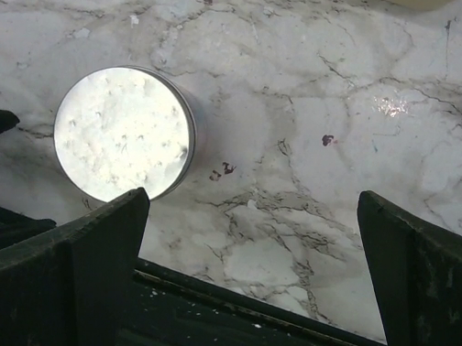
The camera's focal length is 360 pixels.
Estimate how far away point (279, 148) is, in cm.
27.6
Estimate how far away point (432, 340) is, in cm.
8.4
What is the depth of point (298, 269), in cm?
28.5
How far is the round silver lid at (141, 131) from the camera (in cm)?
21.6
